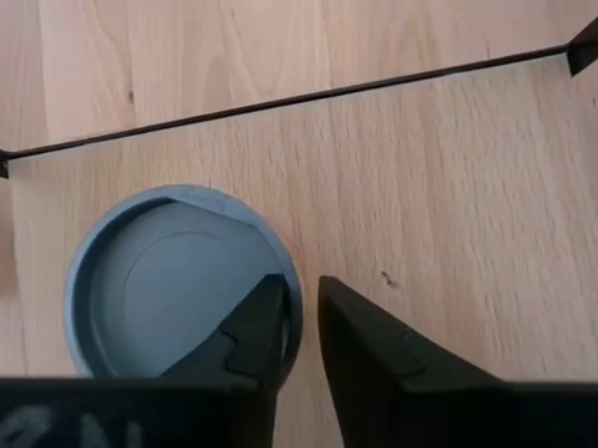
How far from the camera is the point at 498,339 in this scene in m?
0.127

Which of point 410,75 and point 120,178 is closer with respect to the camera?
point 120,178

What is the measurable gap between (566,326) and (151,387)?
0.435 ft

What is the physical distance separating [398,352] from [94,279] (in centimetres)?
8.0

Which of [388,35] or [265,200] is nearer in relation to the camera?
[265,200]

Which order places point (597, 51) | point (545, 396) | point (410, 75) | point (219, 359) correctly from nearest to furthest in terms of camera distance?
1. point (545, 396)
2. point (219, 359)
3. point (597, 51)
4. point (410, 75)

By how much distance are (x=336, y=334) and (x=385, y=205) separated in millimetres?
58

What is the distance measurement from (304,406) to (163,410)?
105 mm

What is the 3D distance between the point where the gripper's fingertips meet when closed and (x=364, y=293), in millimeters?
28

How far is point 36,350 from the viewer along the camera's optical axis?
0.439 feet

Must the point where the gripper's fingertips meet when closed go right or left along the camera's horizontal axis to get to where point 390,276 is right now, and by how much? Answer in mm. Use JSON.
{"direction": "right", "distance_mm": 28}

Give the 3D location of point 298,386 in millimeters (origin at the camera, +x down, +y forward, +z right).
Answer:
(52, 129, 0)

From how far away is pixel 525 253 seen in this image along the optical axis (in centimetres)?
12.8

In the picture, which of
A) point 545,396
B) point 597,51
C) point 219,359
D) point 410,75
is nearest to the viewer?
point 545,396

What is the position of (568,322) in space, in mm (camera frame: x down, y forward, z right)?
(30, 127, 80)

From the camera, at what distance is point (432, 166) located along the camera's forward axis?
0.131 meters

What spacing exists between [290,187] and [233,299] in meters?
0.048

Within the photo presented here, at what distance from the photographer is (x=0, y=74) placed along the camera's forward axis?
193mm

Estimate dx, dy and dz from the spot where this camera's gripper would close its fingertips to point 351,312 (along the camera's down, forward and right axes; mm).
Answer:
(-1, -30, 9)

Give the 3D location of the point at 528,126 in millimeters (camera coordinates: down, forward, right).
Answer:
(-30, 131, 71)

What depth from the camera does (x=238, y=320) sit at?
7.4 cm

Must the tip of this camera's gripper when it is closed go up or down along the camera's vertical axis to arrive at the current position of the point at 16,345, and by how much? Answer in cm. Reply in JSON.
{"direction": "down", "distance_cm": 4.2}

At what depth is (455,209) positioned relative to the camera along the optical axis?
130 mm

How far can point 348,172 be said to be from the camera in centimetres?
13.3

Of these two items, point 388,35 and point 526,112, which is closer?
point 526,112

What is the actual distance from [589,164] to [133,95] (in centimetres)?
18.2

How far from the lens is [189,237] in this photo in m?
0.101
